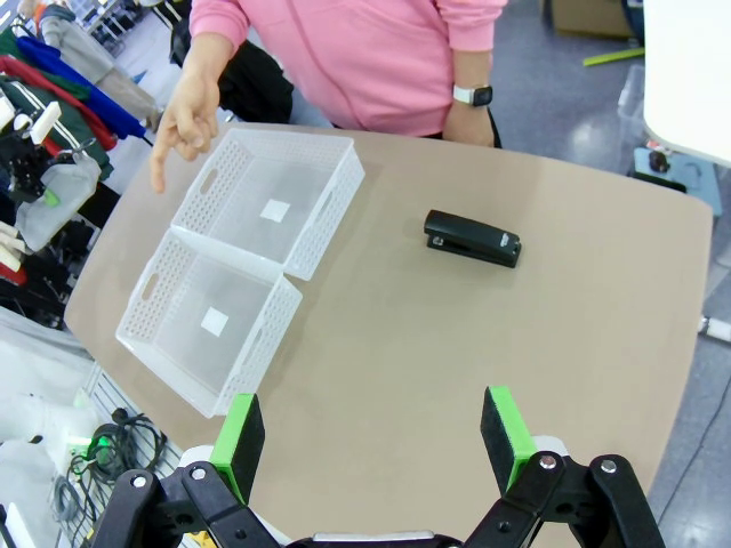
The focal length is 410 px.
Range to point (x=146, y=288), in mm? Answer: 692
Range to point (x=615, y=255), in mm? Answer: 434
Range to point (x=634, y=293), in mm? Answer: 408
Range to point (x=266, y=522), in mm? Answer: 472
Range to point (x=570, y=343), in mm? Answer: 421
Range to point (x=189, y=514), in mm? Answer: 88
